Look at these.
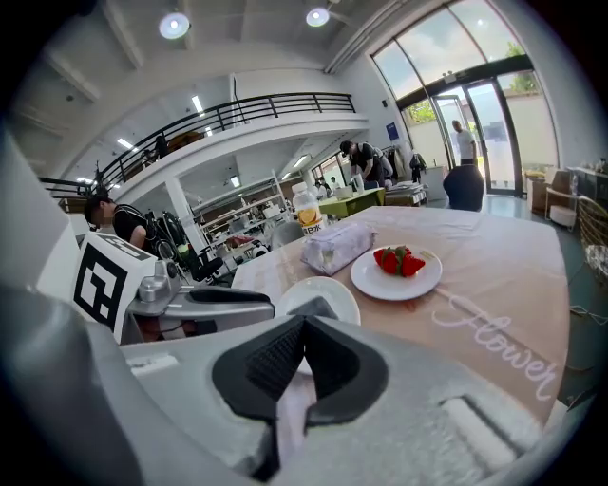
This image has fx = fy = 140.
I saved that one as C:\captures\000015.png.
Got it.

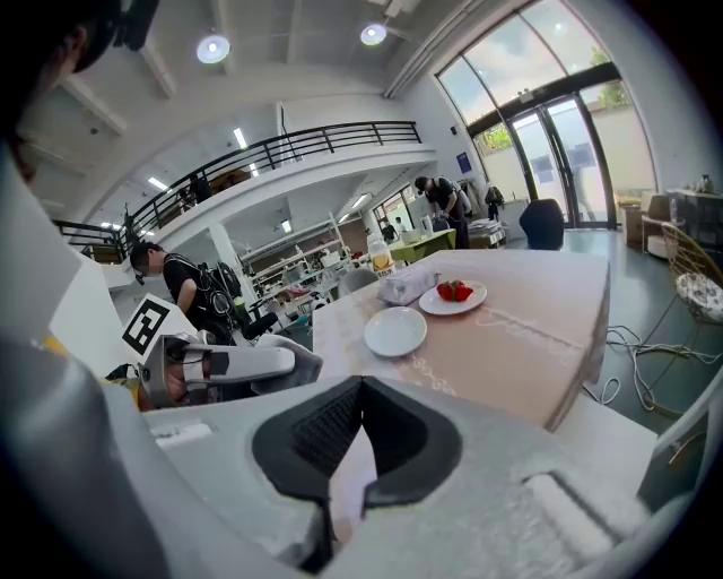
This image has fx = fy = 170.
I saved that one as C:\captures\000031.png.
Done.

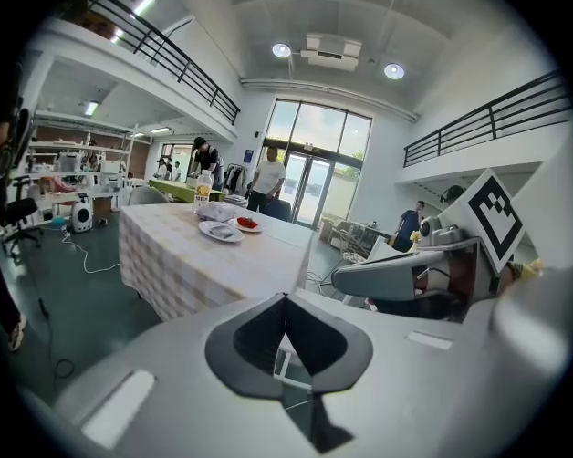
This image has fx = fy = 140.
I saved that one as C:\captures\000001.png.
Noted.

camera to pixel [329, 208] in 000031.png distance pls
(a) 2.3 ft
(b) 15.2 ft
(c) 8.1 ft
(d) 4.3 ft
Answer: (b)
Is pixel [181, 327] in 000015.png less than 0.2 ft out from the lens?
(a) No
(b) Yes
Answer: (a)
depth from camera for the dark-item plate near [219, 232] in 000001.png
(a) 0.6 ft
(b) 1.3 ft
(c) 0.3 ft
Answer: (b)
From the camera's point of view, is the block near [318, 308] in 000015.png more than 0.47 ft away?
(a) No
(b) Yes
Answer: (b)
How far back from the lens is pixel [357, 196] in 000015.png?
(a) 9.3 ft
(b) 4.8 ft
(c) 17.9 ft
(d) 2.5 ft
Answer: (b)
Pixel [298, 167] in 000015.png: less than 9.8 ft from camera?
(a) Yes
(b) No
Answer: (b)
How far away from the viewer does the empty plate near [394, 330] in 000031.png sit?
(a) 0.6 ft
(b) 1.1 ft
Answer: (b)
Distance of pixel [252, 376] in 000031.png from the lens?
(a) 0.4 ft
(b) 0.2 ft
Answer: (a)
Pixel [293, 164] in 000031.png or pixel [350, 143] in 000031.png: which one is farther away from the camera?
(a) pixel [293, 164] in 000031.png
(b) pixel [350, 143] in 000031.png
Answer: (b)
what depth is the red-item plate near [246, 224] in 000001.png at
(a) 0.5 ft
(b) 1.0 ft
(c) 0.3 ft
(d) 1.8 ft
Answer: (d)
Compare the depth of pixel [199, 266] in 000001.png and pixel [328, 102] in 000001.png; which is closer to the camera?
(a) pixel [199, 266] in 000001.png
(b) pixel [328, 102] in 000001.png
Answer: (a)
